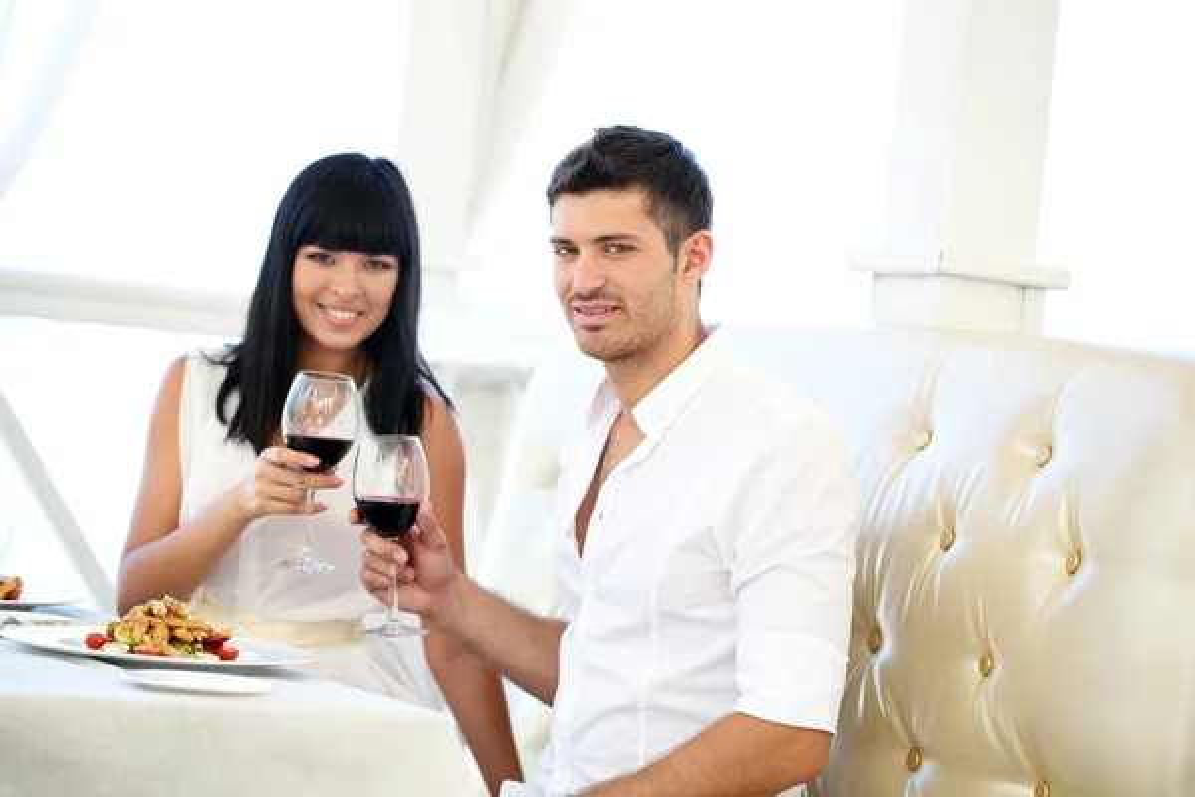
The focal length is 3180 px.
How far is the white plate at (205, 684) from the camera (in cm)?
294.9
